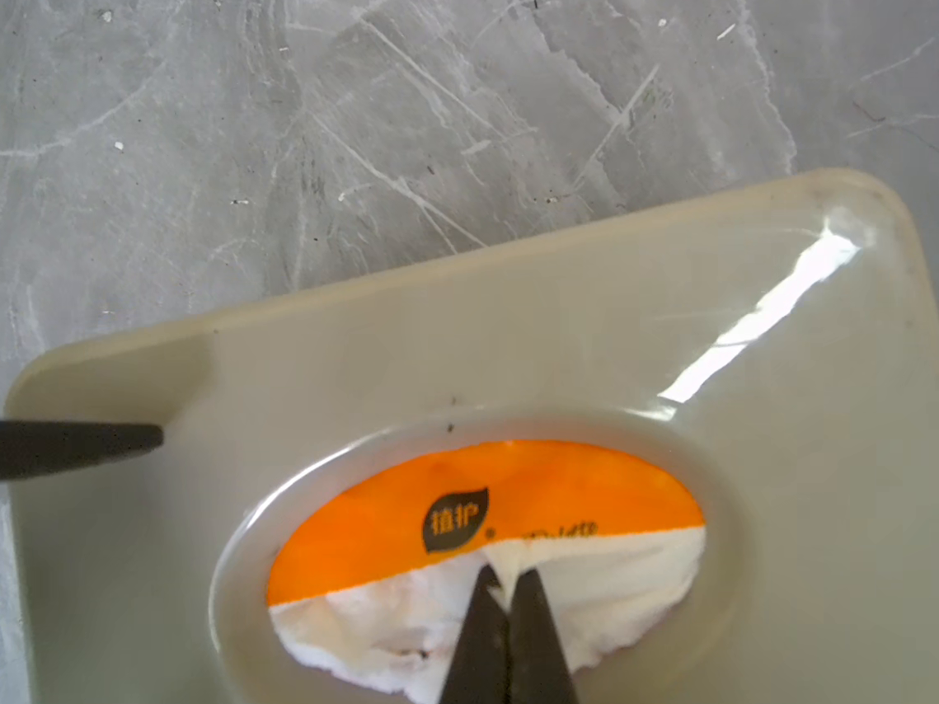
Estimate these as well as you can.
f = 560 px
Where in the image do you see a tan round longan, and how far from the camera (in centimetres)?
Not in the image
Is there an orange pack in this image? Answer yes or no.
Yes
